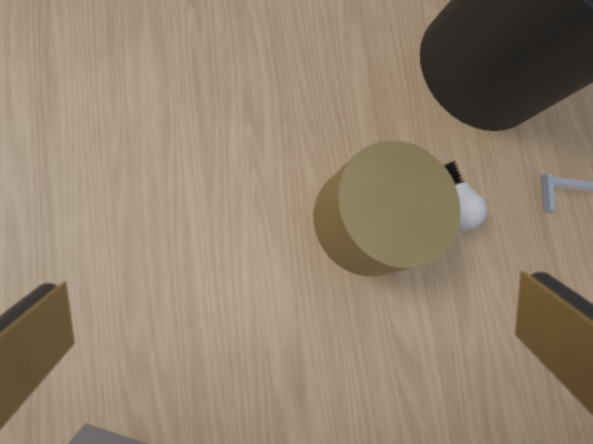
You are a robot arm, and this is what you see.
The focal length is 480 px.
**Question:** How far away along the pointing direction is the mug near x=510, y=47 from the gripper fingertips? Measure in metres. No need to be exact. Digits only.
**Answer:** 0.11

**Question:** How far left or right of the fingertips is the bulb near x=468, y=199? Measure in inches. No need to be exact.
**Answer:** right by 3

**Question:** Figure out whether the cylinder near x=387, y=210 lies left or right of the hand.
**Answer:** right

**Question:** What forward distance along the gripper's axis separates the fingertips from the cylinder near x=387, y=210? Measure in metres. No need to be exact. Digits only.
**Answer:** 0.09

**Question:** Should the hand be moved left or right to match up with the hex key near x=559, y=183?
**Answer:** right

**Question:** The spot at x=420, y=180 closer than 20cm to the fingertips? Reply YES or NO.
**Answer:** YES

